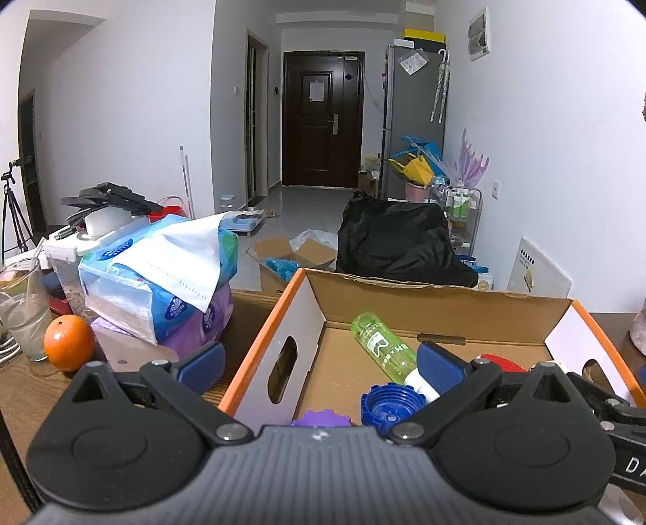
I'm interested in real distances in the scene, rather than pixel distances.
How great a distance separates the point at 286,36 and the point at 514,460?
4.751 metres

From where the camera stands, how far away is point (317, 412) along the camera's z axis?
0.209 m

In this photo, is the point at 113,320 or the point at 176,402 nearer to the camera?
the point at 176,402

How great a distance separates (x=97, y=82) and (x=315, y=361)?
330.5 centimetres

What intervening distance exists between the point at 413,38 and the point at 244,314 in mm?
2927

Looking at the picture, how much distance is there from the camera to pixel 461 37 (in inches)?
64.11

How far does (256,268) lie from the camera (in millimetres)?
1966

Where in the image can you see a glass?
(24, 311)

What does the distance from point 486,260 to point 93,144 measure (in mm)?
3462

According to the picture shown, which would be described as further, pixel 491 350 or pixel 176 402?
pixel 491 350

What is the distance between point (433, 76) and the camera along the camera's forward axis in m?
2.119

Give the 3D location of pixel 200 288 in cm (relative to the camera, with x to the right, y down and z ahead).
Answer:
(-9.8, 1.5, 22.9)

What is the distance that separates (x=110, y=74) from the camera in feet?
6.083

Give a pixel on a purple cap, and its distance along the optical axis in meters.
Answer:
(321, 417), 0.204 meters

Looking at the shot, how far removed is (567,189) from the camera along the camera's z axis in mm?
793

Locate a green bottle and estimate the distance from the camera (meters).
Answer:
(381, 346), 0.263 meters

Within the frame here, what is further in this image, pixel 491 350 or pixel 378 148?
pixel 378 148

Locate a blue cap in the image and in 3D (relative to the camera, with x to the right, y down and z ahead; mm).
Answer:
(392, 405), at (56, 108, 219)

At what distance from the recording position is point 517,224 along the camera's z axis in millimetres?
1181

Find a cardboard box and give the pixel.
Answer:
[264,323]

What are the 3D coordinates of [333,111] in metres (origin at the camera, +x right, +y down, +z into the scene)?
(0.168, -2.236, 3.860)

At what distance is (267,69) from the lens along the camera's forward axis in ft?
10.396
